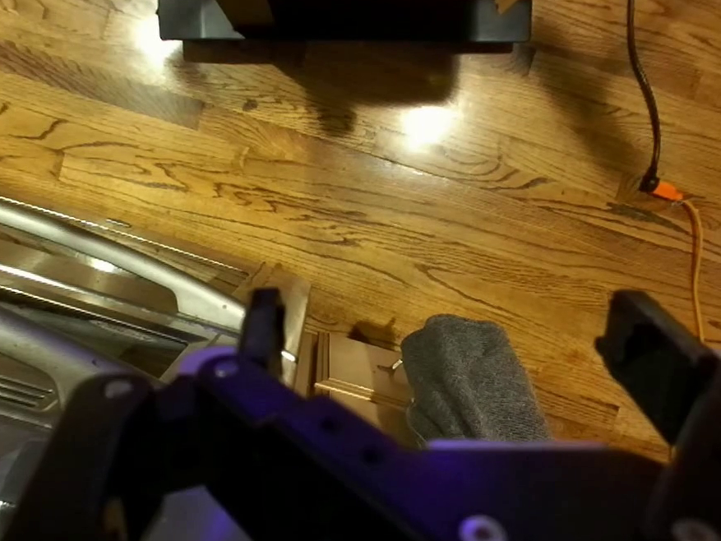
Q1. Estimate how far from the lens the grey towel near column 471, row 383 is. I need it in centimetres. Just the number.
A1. 64.8

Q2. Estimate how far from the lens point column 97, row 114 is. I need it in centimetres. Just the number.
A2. 116.0

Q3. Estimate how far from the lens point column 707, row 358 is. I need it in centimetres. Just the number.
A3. 12.9

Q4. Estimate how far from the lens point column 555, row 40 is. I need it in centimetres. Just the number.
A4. 118.9

